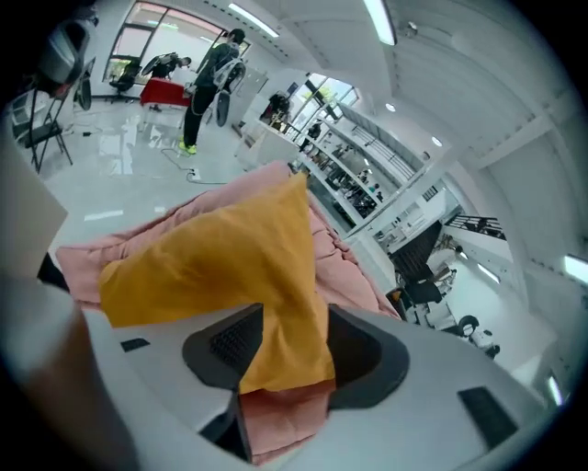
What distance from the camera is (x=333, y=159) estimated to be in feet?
6.608

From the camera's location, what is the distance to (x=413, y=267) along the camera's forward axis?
3424mm

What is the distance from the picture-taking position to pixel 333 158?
2011 mm

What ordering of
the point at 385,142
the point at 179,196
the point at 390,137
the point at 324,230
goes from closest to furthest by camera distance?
the point at 324,230, the point at 179,196, the point at 390,137, the point at 385,142

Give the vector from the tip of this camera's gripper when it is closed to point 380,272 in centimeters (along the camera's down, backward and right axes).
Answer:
(26.6, -99.2, 76.1)

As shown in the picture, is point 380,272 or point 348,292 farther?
point 380,272

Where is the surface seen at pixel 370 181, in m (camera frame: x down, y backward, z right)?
(-0.931, -2.086, 1.265)

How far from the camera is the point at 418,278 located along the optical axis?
10.931 feet

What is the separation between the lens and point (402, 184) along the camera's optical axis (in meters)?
1.521

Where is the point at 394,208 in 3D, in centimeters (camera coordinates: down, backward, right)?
(-42.4, -179.0, 147.1)

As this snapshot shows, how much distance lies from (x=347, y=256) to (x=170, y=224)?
453 mm

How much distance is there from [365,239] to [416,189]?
50.78 inches

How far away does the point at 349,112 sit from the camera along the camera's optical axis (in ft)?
5.953

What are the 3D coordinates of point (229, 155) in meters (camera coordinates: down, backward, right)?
(-1.457, -2.121, -1.185)

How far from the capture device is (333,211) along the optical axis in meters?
2.822

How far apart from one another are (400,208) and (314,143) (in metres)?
1.796

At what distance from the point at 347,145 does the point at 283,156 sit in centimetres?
115.7

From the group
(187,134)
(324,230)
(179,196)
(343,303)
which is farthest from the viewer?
(187,134)

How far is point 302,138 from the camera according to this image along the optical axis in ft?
7.732

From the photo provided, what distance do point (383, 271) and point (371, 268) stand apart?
11.8 centimetres

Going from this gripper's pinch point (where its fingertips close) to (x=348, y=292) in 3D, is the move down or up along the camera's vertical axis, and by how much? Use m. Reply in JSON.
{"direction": "down", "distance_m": 0.071}

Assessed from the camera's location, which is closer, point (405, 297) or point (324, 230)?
point (324, 230)

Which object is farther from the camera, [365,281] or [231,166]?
[231,166]

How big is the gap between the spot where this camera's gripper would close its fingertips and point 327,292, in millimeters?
215

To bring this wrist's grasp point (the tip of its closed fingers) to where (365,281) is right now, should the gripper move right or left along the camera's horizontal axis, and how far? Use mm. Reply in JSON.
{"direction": "right", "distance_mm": 171}

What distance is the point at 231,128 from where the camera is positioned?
3306 millimetres

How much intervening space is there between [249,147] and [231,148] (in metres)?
0.700
